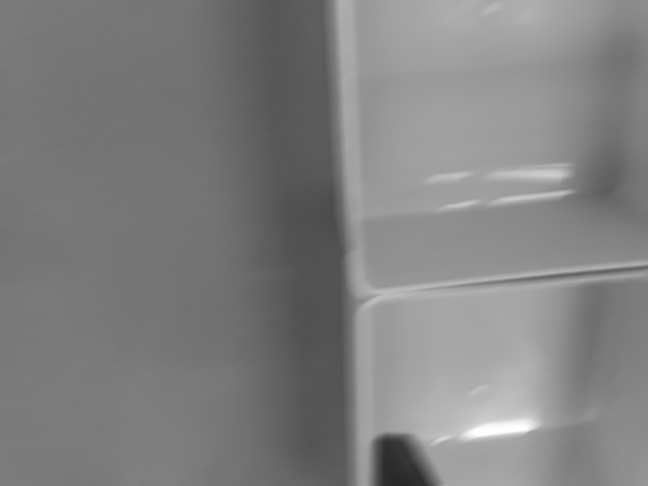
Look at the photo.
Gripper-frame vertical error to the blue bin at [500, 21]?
up by 158 mm
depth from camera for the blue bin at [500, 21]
roughly 471 mm
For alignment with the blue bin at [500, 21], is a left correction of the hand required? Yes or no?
no
